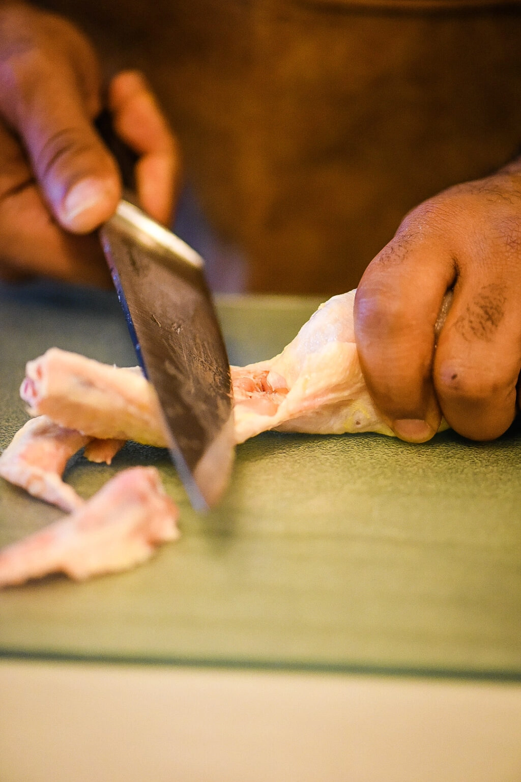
(1) Estimate how far from the lens the knife seen at 174,336 is. Answer in a sentence.
Solution: The range from the camera to the knife seen at 174,336 is 257 mm.
